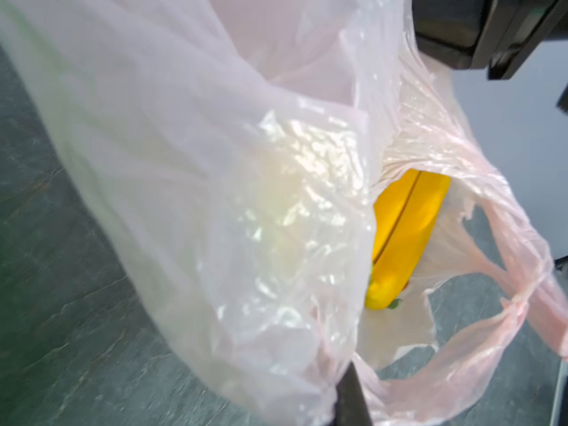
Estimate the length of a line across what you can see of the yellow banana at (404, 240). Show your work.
True size ≈ 2.7 cm
Opposite edges: (391, 233), (423, 250)
Size in the image = √((423 - 391)² + (250 - 233)²) = 36 px
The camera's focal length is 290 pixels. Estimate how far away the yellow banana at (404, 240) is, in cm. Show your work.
Depth = focal length × true size / size in the image = 290 × 2.7 / 36 = 21.8 cm
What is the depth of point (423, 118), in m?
0.128
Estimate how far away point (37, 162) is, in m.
0.245
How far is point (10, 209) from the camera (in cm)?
22.4
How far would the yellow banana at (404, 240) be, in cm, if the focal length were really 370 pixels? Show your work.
Depth = focal length × true size / size in the image = 370 × 2.7 / 36 = 27.8 cm
